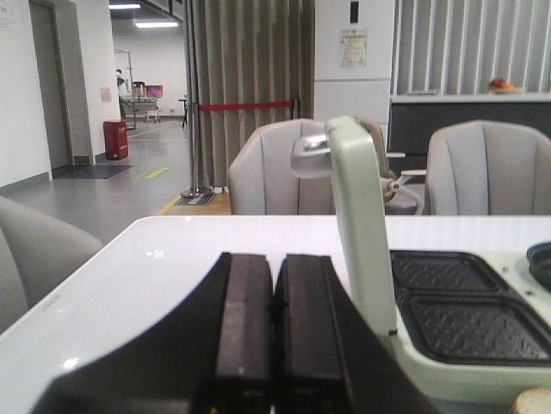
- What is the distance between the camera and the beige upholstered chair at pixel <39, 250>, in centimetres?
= 69.9
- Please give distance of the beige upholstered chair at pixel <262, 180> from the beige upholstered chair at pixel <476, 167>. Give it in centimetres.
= 71.1
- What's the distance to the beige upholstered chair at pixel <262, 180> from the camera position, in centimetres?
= 150.6
